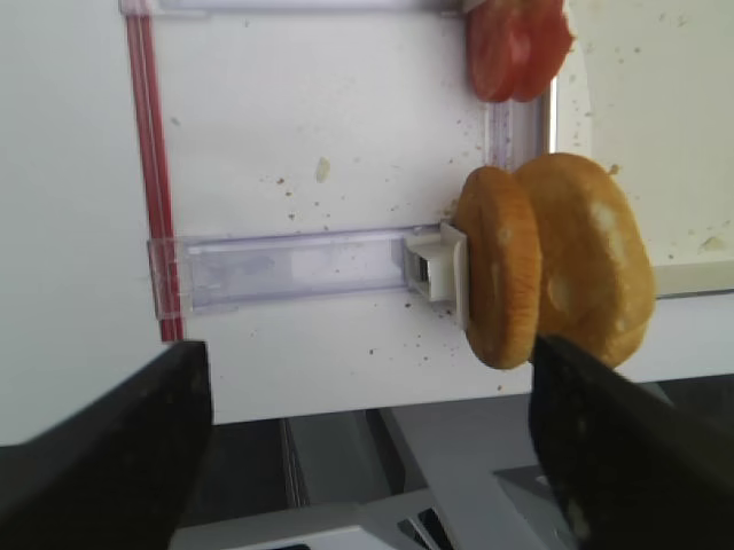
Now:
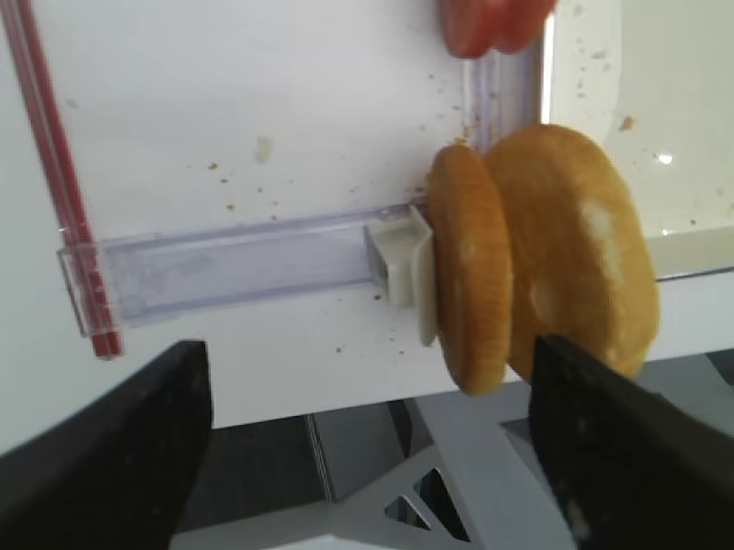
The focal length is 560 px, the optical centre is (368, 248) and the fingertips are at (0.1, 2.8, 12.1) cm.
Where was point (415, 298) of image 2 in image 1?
[453, 288]
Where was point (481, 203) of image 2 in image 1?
[514, 201]
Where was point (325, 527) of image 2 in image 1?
[353, 520]
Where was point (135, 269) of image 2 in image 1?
[207, 263]
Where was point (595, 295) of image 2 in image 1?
[604, 276]
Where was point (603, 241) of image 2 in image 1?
[610, 232]
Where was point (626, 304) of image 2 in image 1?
[630, 281]
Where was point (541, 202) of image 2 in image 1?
[556, 209]
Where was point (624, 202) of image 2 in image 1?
[623, 204]
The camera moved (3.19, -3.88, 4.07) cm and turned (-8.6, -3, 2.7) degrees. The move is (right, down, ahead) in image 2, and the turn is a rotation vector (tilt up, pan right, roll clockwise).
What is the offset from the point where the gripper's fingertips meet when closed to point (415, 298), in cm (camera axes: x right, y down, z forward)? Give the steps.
Match in image 1: (453, 288)
Lens distortion: small
Corrected for the turn = (453, 288) rotated by (8.6, 3, -2.7) degrees = (483, 199)
Shift in y = 199 - 298 = -99 px
Pixels from centre = 199 - 248 = -49 px
Depth = (focal length * move down - pixels from centre * move ahead) / shift = (560 * (-3.88) - (-49) * 4.07) / (-99) = (-2172.8 - (-199.43)) / (-99) = -1973.37 / (-99) = 19.9 cm
Right of the camera = (x - centre x) * depth / focal length = (415 - 368) * 19.9 / 560 = 1.7 cm
Down from the camera = (y - centre y) * depth / focal length = (298 - 248) * 19.9 / 560 = 1.8 cm
From the fingertips = (right, down, depth) - fingertips = (1.7, 1.8, 19.9) - (0.1, 2.8, 12.1) = (1.6, -1.0, 7.8) cm
Between the fingers? no
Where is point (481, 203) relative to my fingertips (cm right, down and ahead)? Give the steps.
Match in image 1: (514, 201)
Lens distortion: small
Corrected for the turn = (514, 201) rotated by (8.6, 3, -2.7) degrees = (545, 105)
Shift in y = 105 - 203 = -98 px
Pixels from centre = 105 - 248 = -143 px
Depth = (focal length * move down - pixels from centre * move ahead) / shift = (560 * (-3.88) - (-143) * 4.07) / (-98) = (-2172.8 - (-582.01)) / (-98) = -1590.79 / (-98) = 16.2 cm
Right of the camera = (x - centre x) * depth / focal length = (481 - 368) * 16.2 / 560 = 3.3 cm
Down from the camera = (y - centre y) * depth / focal length = (203 - 248) * 16.2 / 560 = -1.3 cm
From the fingertips = (right, down, depth) - fingertips = (3.3, -1.3, 16.2) - (0.1, 2.8, 12.1) = (3.2, -4.1, 4.1) cm
Between the fingers? no
